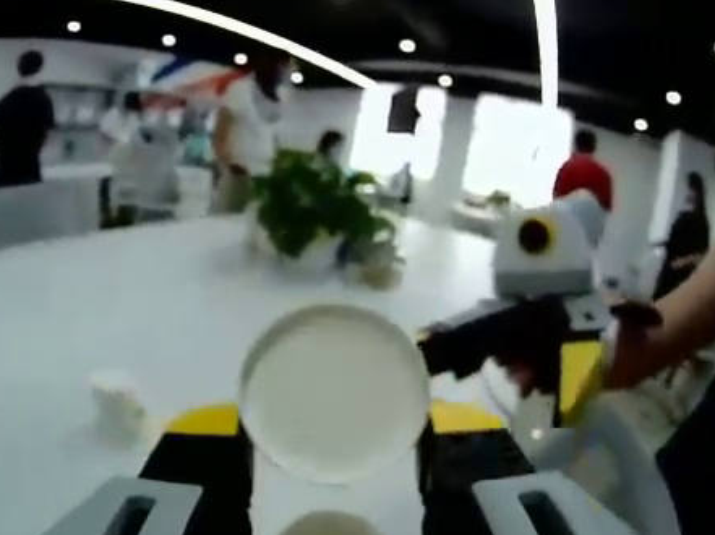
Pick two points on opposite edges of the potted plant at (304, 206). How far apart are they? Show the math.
True span: about 37.4 cm
Endpoints: (252, 195), (392, 226)
Span in pixels = sqrt((392 - 252)^2 + (226 - 195)^2) = 143 px
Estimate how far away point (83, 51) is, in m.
3.301
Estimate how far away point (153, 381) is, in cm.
41.6
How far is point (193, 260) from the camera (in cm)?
89.0
